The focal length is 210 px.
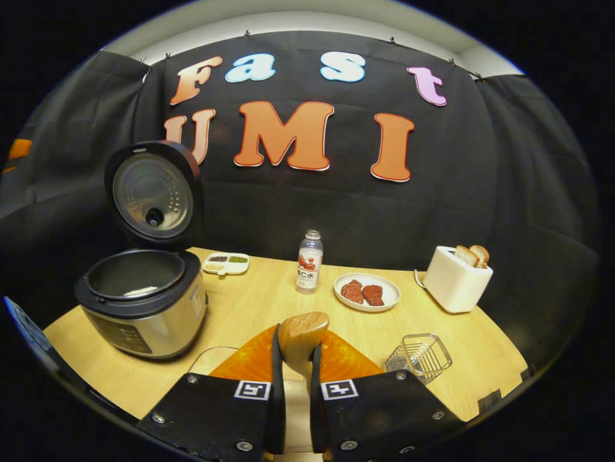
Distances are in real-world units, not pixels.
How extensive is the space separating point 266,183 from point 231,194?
0.149 meters

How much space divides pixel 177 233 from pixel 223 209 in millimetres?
422

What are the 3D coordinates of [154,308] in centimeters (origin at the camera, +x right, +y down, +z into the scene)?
(-19.9, 11.5, 19.7)

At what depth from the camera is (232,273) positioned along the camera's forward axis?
1.928ft

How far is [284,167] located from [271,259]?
383 mm

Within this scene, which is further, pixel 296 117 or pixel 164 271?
pixel 296 117

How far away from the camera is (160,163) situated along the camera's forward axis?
27.3cm

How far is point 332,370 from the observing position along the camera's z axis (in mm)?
78

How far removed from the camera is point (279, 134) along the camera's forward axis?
0.656 m

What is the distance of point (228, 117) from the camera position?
64.5 cm

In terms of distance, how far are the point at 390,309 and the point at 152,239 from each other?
0.590 m

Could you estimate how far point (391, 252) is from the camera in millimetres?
738

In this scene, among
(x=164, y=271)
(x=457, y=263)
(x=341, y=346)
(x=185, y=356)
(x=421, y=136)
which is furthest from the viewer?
(x=421, y=136)

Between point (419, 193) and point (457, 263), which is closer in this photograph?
point (457, 263)

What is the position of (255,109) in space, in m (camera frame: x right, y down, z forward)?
(-0.184, -0.520, 0.631)

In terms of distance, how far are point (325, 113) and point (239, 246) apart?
661mm

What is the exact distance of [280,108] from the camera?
626mm

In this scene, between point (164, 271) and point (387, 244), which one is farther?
point (387, 244)

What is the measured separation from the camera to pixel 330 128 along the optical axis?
63.9cm

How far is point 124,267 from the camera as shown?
0.994ft

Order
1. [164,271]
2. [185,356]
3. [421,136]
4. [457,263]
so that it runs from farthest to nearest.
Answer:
[421,136] → [457,263] → [164,271] → [185,356]

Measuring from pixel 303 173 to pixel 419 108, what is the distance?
0.576 m

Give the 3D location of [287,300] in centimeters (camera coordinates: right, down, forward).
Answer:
(-4.9, 19.6, 48.4)
